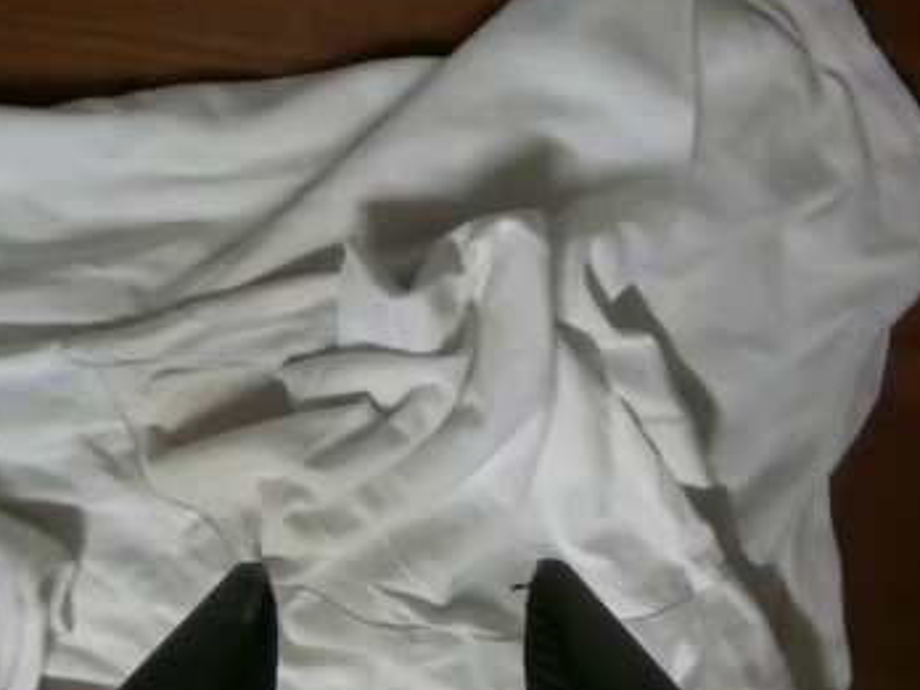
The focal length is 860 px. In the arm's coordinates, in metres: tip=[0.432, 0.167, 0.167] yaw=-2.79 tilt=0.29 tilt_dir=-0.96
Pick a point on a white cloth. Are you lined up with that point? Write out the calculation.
White cloth: at (395, 326)
Where the gripper would land: (446, 353)
Offset right in the image ≈ -0.016 m
Offset up in the image ≈ 0.007 m
Image right, in the arm's axes = (cos(yaw), sin(yaw)) = (cos(-2.79), sin(-2.79)) = (-0.939, -0.344)
Image up, in the arm's axes = (-sin(yaw), cos(yaw)) = (0.344, -0.939)
Move = offset right × image right + offset up × image up = -0.016 × (-0.939, -0.344) + 0.007 × (0.344, -0.939) = (0.017, -0.001) m
New position = tip + move = (0.432, 0.167) + (0.017, -0.001) = (0.449, 0.166) m
Length of the move = √(0.017² + (-0.001)²) = 0.017 m
Lined up (within 0.02 m)? 0.017 < 0.02, so yes
